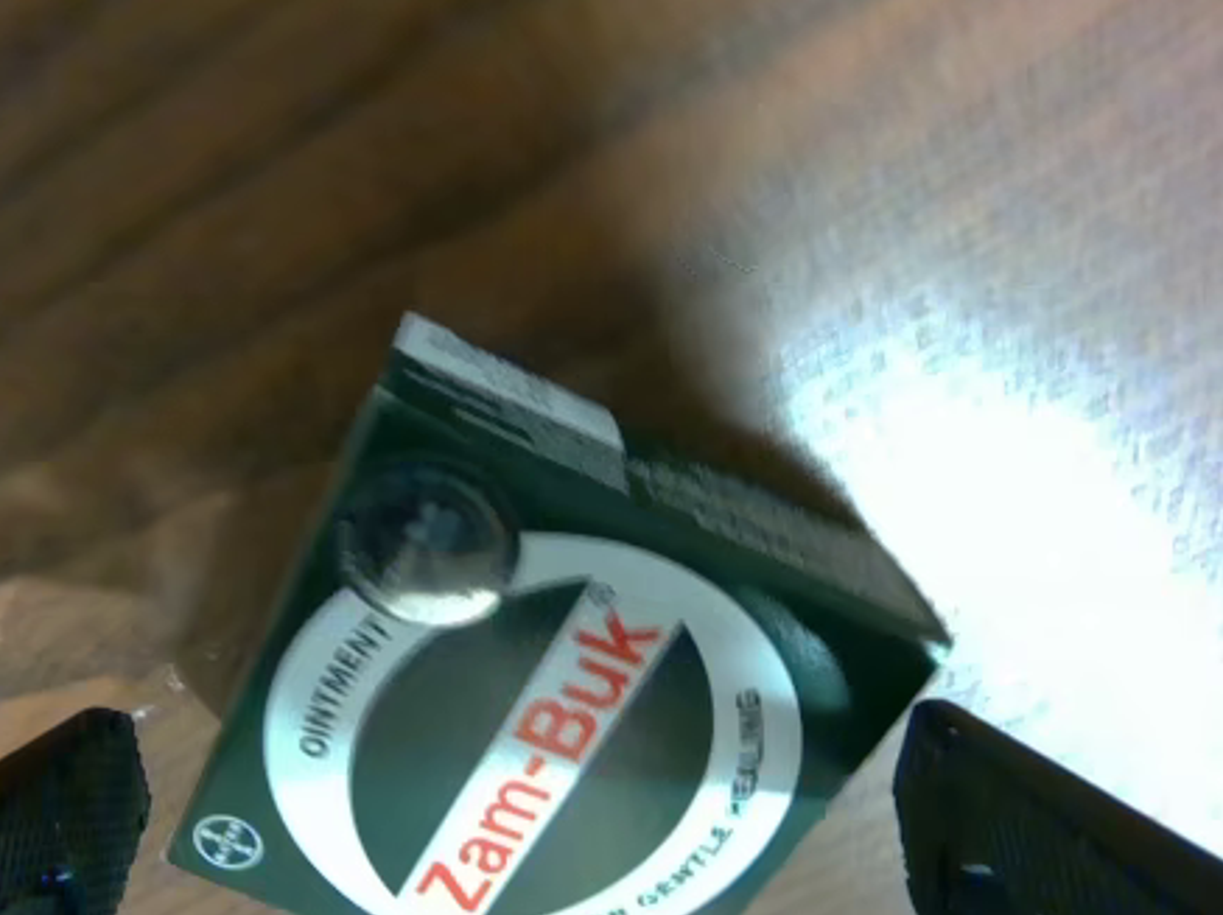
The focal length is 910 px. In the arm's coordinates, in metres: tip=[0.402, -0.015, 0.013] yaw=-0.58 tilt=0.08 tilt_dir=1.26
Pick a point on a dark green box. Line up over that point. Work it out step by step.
Dark green box: pixel (561, 765)
Spot straight below the gripper: (486, 749)
Offset right in the image ≈ 0.008 m
Offset up in the image ≈ -0.001 m
Image right, in the arm's axes = (cos(yaw), sin(yaw)) = (cos(-0.58), sin(-0.58)) = (0.836, -0.548)
Image up, in the arm's axes = (-sin(yaw), cos(yaw)) = (0.548, 0.836)
Move = offset right · image right + offset up · image up = 0.008 · (0.836, -0.548) + (-0.001) · (0.548, 0.836) = (0.006, -0.005) m
New position = tip + move = (0.402, -0.015) + (0.006, -0.005) = (0.408, -0.020) m
Distance to move = √(0.006² + (-0.005)²) = 0.008 m
Lined up to begin with (within 0.02 m)? 0.008 < 0.02, so yes
